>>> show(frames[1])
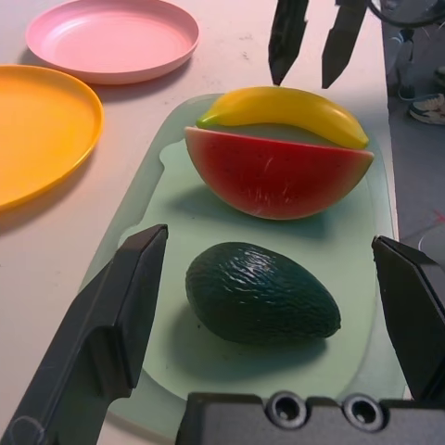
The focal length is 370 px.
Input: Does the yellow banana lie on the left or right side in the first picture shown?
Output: Right.
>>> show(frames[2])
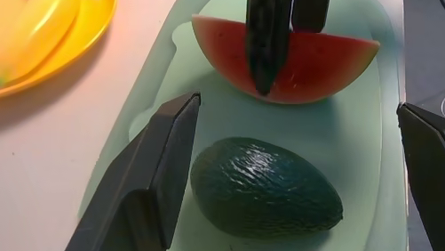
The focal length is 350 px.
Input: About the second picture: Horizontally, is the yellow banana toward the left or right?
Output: Left.
